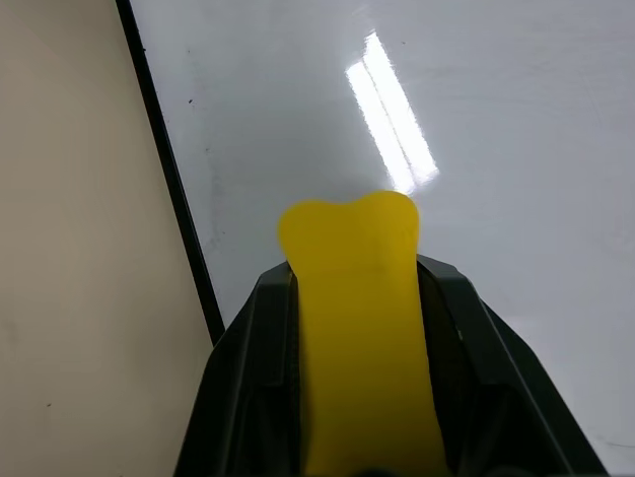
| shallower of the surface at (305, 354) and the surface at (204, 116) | the surface at (305, 354) |
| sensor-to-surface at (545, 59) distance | 5.0 in |
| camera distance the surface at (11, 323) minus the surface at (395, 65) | -1.3 in |
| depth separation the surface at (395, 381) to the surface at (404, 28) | 2.4 in |
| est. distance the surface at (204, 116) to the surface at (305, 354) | 3.5 in |
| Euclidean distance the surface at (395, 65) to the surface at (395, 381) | 4.1 in |
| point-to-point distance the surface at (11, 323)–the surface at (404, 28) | 5.7 in |
